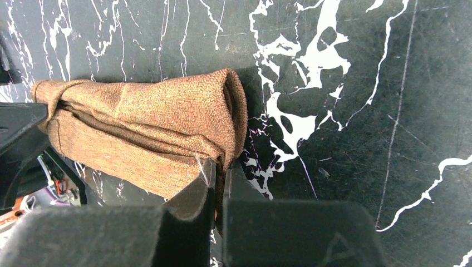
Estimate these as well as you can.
Operator: Would a 0.06 m advance of the TCP along its approach vector fall short of the cloth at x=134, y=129?
Robot: no
Operator: If you want to line up with the cloth, is it a left or a right move? Tell me briefly.
Robot: Left, judging by the image.
